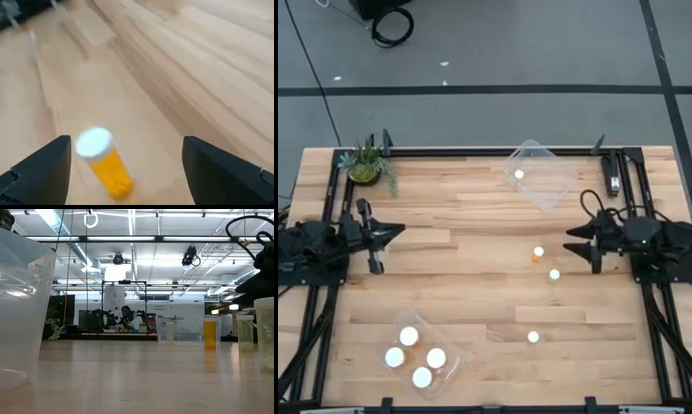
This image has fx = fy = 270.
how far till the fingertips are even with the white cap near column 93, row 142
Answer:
7.1 cm
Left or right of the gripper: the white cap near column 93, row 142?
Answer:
Left
